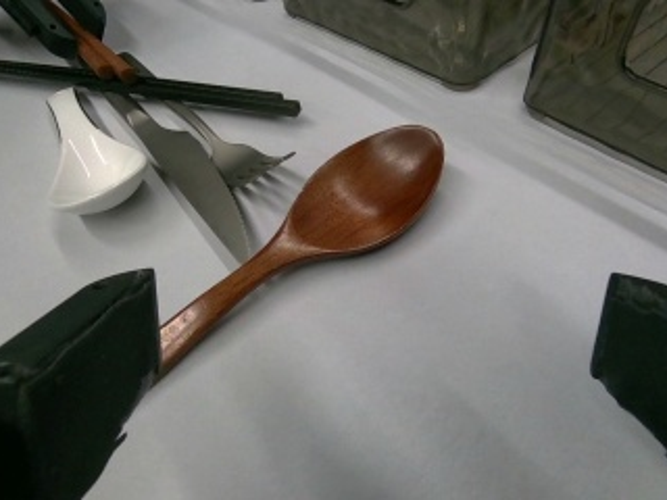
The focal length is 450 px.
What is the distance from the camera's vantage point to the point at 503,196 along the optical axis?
17.4 cm

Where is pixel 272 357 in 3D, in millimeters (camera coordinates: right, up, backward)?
(-20, -34, -144)

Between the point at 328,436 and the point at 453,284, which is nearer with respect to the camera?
the point at 328,436

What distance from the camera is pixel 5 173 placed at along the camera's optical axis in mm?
221

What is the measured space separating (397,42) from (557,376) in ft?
0.576

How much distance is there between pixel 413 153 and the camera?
0.169 meters

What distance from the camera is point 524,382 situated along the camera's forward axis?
13.0cm

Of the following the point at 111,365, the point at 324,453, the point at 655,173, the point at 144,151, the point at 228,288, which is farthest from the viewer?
the point at 144,151

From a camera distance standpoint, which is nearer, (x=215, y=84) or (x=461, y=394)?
(x=461, y=394)

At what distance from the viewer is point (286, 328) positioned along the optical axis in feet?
0.493

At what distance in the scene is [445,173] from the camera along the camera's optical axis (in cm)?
18.6

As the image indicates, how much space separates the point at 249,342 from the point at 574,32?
6.35 inches

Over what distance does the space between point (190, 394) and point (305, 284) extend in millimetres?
52

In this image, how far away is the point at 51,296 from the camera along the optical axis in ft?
0.554

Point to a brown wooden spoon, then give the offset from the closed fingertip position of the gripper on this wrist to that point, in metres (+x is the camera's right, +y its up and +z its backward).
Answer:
(367,192), offset (0.005, 0.028, -0.054)

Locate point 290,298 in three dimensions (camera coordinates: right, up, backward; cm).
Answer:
(-1.5, -1.7, -15.7)

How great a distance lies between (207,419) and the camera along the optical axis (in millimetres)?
134
